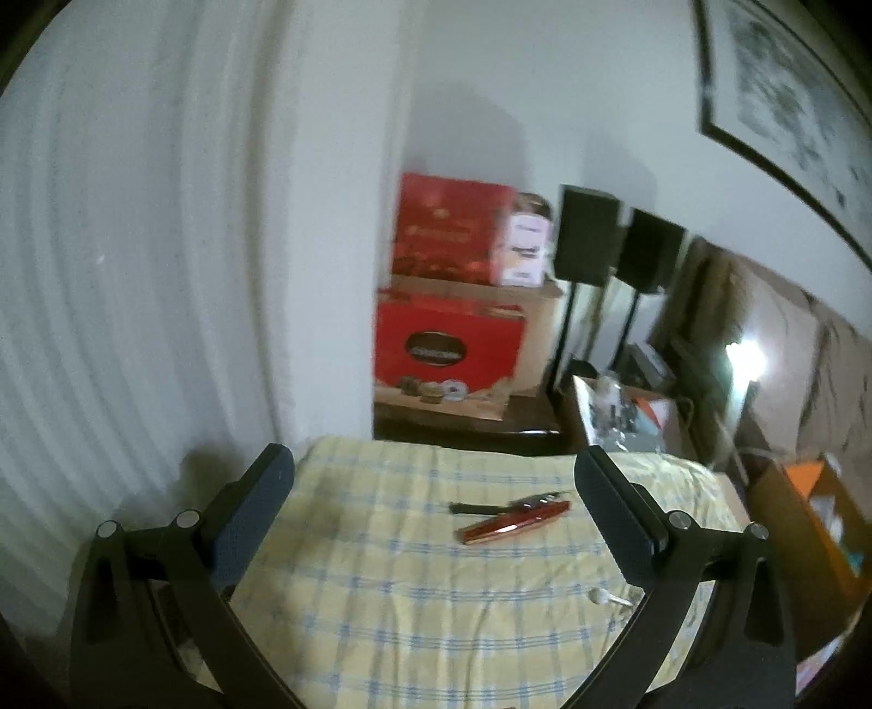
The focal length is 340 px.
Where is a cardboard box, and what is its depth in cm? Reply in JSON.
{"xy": [446, 355], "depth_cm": 64.1}
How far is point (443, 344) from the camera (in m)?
0.630
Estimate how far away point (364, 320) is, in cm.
50.3
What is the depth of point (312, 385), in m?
0.384
